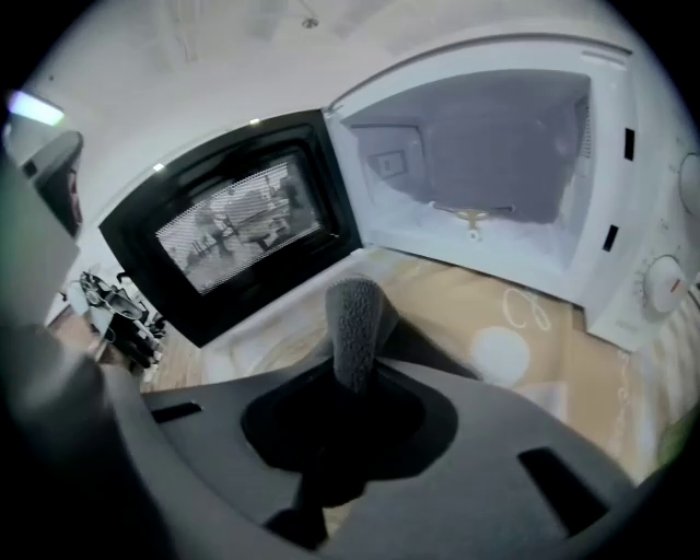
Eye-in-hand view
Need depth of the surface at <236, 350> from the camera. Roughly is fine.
roughly 20 centimeters

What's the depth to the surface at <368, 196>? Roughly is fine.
roughly 27 centimeters

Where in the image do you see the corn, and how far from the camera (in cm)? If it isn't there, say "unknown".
unknown

